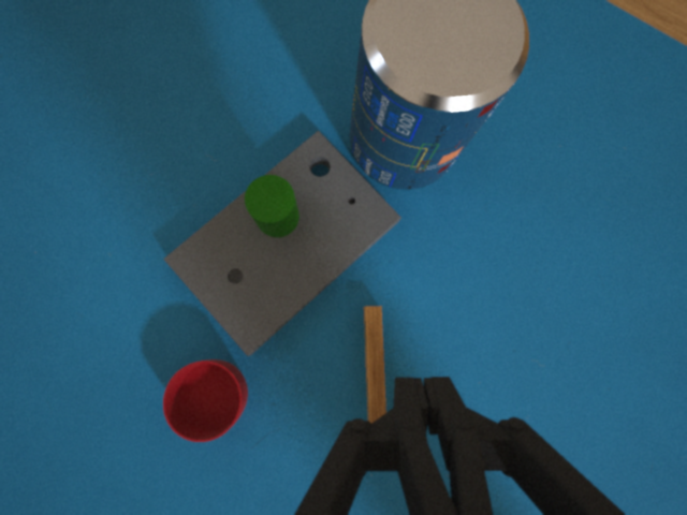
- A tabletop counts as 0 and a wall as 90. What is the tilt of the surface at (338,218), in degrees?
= 0
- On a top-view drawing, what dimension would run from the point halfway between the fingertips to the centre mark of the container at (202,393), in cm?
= 10.4
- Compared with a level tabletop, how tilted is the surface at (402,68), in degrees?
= 0
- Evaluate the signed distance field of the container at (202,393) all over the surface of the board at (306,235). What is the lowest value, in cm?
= 1.1
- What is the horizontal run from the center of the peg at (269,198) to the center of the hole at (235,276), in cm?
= 4.5
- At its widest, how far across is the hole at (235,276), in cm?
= 0.9
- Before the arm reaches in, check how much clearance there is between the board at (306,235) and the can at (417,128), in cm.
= 0.6
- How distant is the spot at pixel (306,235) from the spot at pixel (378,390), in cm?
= 10.3
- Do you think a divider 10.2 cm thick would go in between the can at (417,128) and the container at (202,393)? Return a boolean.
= true
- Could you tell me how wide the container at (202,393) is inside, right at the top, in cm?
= 4.1
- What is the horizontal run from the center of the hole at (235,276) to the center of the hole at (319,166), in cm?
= 8.7
